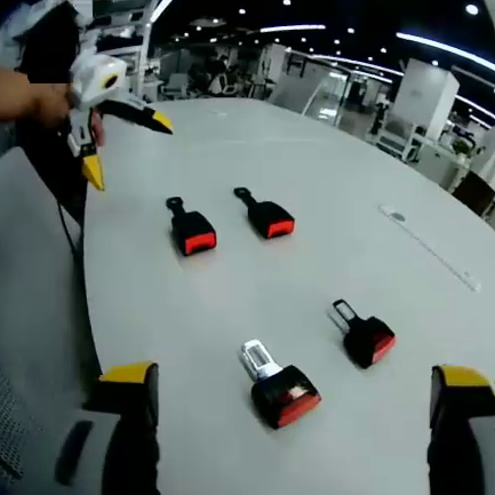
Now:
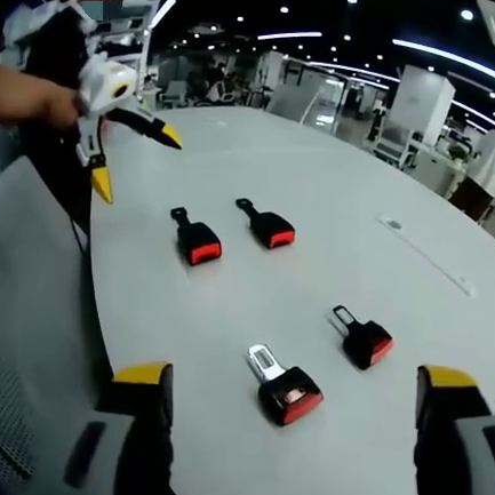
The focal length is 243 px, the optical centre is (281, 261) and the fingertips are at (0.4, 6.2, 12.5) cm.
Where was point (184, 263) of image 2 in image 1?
[178, 254]
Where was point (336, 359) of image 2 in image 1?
[336, 357]
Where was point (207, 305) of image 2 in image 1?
[200, 298]
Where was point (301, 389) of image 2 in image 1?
[297, 389]
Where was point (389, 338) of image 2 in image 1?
[391, 335]
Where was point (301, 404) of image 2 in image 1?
[297, 405]
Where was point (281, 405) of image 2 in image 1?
[275, 407]
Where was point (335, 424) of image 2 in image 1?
[334, 426]
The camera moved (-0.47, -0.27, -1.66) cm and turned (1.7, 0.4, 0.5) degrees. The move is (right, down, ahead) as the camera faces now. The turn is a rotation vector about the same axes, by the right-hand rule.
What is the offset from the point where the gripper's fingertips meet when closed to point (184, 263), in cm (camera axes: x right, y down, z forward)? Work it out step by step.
In image 1: (178, 254)
Lens distortion: small
Corrected for the turn = (178, 254) rotated by (-1.7, -0.4, -0.5) degrees = (176, 262)
Shift in x = 176 - 184 = -8 px, too small to triangulate
Depth by eye ≈ 31.7 cm
Right of the camera ≈ -13.5 cm
Down from the camera ≈ 0.3 cm
Offset = (right, down, depth) - fingertips = (-13.5, 0.3, 31.7) - (0.4, 6.2, 12.5) = (-13.9, -5.9, 19.2) cm
Would closing now pinch that exact spot? no
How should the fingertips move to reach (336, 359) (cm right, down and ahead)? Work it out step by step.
In image 1: (336, 357)
Lens distortion: small
Corrected for the turn = (336, 357) rotated by (-1.7, -0.4, -0.5) degrees = (336, 365)
Shift in y = 365 - 359 = 6 px, too small to triangulate
Depth by eye ≈ 25.4 cm
Right of the camera ≈ 6.2 cm
Down from the camera ≈ 11.1 cm
Offset = (right, down, depth) - fingertips = (6.2, 11.1, 25.4) - (0.4, 6.2, 12.5) = (5.8, 4.9, 12.9) cm
Would closing now pinch that exact spot? no
